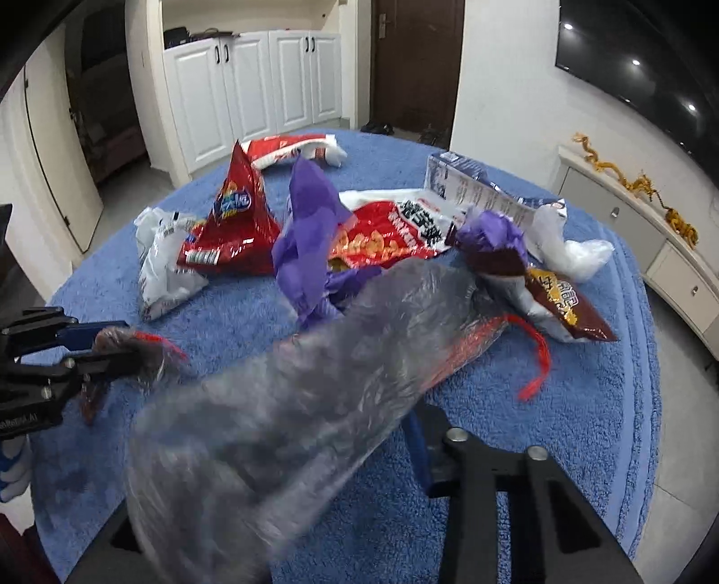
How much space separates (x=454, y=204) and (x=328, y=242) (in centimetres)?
16.7

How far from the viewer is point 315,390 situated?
88 mm

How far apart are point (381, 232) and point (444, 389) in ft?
0.38

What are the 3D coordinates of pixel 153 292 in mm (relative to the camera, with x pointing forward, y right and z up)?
(146, -131, 13)

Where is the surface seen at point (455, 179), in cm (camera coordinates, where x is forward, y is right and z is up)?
(19.9, 8.3, 11.0)

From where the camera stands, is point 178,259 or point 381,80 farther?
point 381,80

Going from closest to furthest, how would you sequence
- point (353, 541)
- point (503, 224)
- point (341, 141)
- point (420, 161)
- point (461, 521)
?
point (461, 521) → point (353, 541) → point (503, 224) → point (420, 161) → point (341, 141)

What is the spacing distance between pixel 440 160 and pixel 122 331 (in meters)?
0.26

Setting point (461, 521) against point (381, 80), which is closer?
point (461, 521)

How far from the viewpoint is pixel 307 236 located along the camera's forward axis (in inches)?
3.69

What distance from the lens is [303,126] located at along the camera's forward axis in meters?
1.71

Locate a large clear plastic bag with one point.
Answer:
(315, 395)

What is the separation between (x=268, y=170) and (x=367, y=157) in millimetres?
127

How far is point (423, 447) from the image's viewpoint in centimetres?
7.6

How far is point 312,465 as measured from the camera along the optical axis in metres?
0.08

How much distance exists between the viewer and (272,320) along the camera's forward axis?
15.8 cm

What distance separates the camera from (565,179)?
0.78 meters

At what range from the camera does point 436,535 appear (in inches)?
3.38
